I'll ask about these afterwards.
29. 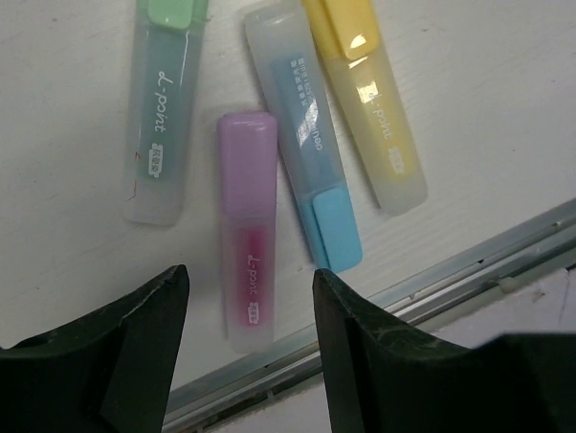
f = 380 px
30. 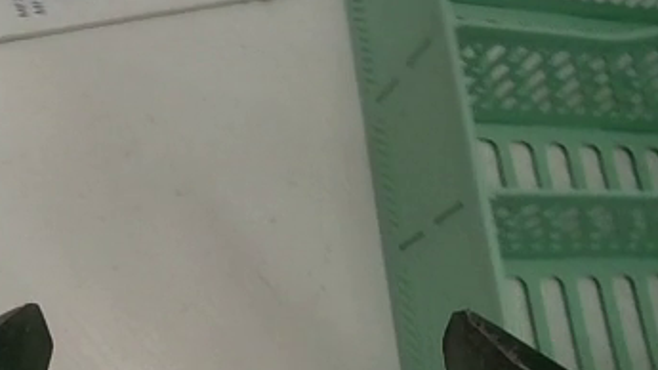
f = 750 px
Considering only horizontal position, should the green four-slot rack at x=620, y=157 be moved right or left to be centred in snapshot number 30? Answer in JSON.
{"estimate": "left"}
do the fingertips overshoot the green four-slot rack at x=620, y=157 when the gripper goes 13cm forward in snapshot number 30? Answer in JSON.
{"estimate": false}
